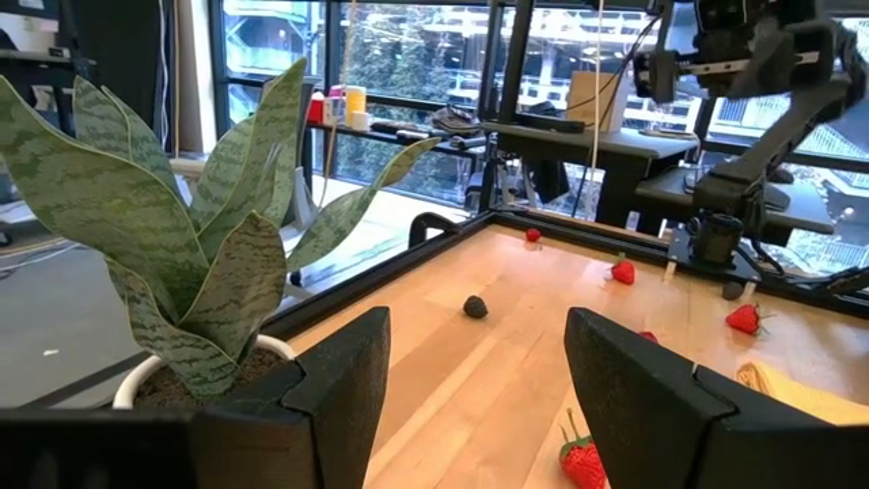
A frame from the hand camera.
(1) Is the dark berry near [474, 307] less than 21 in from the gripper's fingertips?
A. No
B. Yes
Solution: B
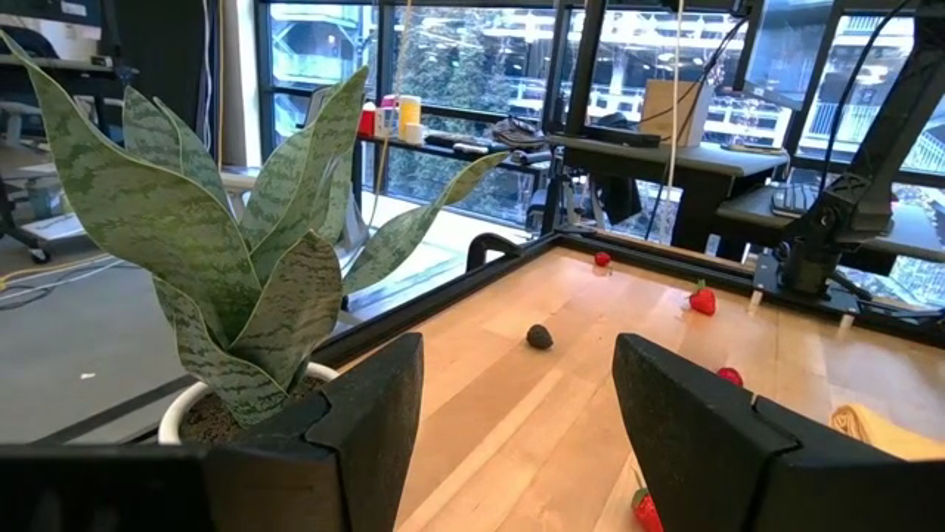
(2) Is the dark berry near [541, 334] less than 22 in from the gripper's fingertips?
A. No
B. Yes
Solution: B
